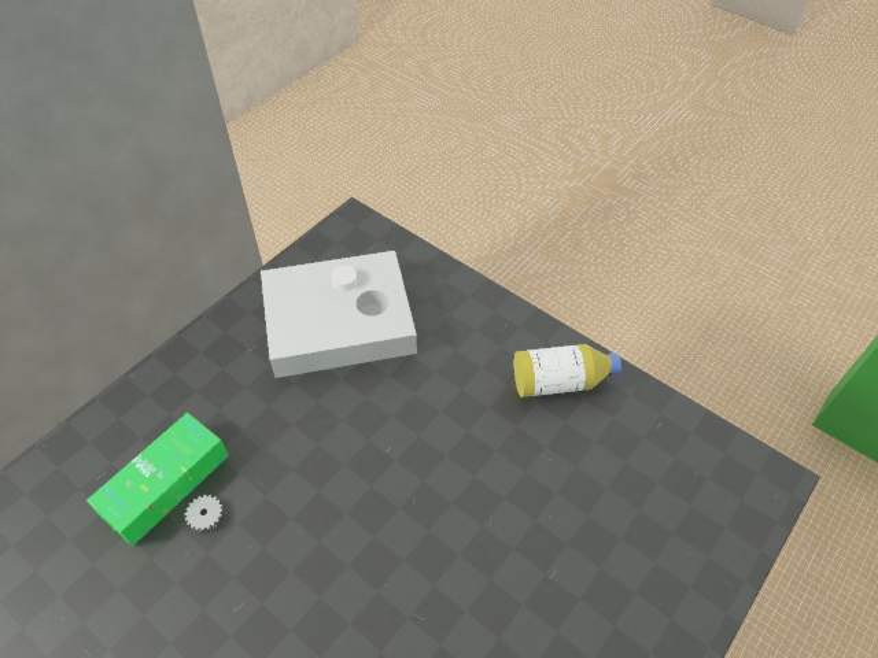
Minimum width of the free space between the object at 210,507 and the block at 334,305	19 centimeters
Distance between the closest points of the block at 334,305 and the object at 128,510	12 centimeters
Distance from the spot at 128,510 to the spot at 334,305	38 centimeters
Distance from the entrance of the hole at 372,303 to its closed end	3 centimeters
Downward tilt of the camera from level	53°
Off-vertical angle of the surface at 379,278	90°
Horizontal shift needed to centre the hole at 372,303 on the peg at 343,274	6 centimeters
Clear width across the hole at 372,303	5 centimeters
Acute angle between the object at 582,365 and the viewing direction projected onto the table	81°
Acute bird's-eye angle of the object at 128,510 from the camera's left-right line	52°
